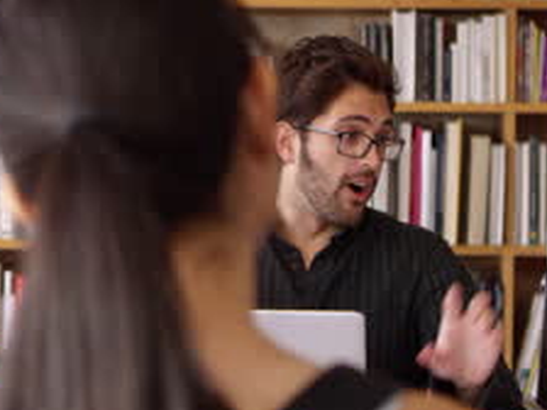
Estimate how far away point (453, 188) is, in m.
3.87
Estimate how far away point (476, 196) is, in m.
3.88
